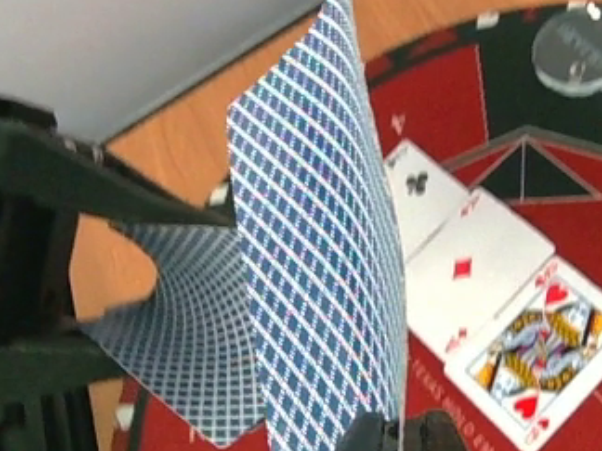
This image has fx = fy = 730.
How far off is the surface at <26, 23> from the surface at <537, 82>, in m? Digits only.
0.381
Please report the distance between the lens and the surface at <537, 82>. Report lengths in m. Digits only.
0.426
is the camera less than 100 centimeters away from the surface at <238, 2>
Yes
